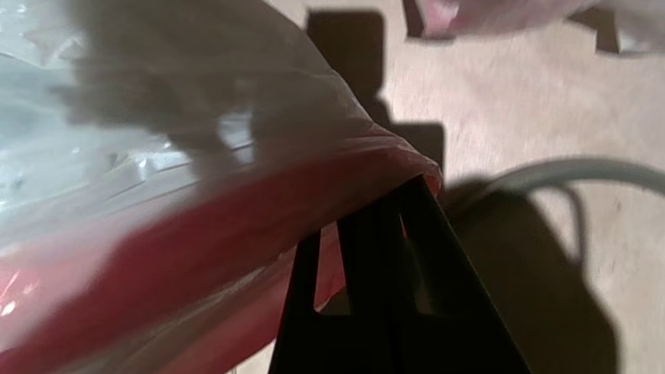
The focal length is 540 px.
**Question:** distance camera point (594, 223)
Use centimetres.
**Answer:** 33.8 centimetres

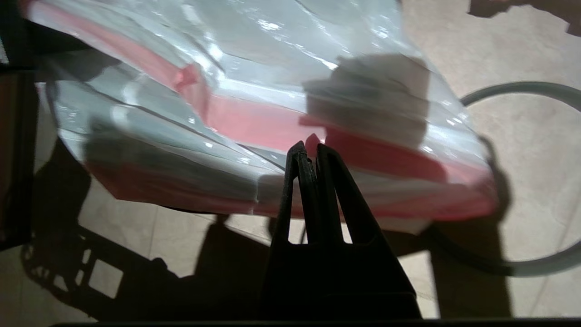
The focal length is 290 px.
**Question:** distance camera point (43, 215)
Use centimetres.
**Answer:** 59.7 centimetres

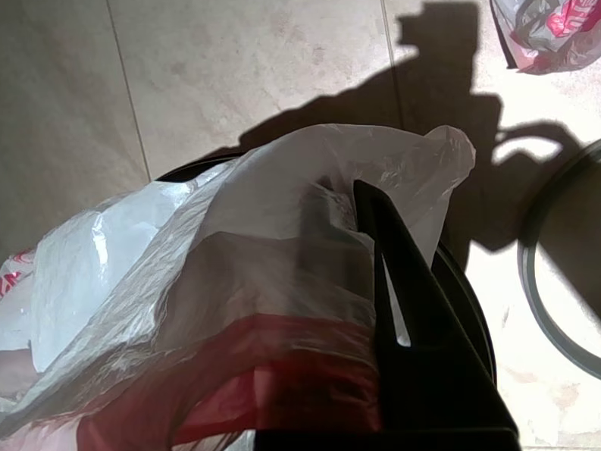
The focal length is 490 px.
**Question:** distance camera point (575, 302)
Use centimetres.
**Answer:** 46.8 centimetres

